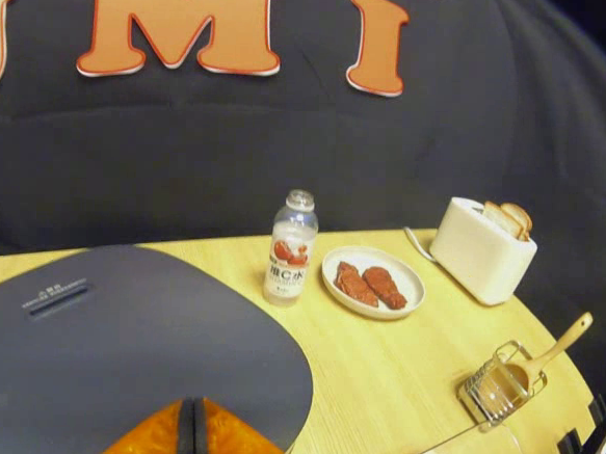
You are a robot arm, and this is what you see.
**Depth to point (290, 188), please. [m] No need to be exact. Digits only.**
0.72

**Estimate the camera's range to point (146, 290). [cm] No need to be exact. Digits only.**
21

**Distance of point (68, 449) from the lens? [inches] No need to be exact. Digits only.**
4

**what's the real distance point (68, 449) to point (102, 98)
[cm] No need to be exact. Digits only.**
59

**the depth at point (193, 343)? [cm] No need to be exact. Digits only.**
18

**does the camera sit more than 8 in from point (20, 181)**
yes

